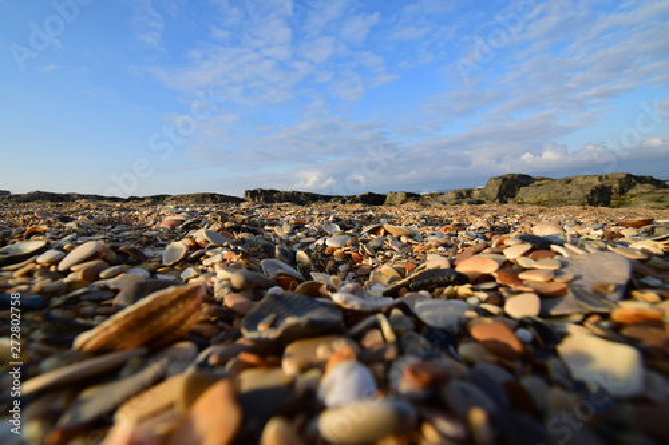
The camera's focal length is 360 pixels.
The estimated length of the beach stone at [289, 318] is 43 millimetres.
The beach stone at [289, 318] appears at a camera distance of 146 millimetres.
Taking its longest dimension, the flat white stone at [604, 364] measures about 31 millimetres.
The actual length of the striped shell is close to 54 millimetres.
